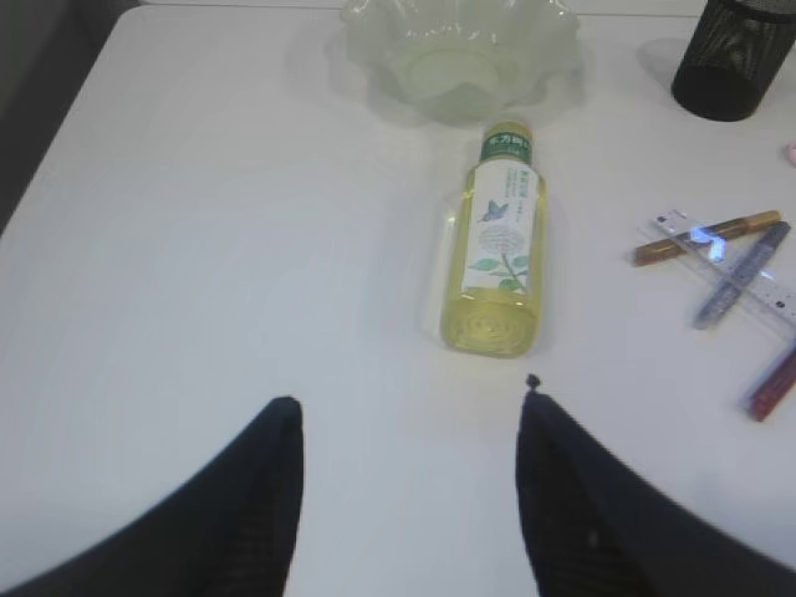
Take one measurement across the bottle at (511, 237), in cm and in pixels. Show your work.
True span ≈ 5.7 cm
Edges: (457, 229), (543, 243)
Apparent span = √((543 - 457)² + (243 - 229)²) = 87 px
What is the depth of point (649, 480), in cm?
35.6
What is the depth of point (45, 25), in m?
0.689
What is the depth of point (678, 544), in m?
0.071
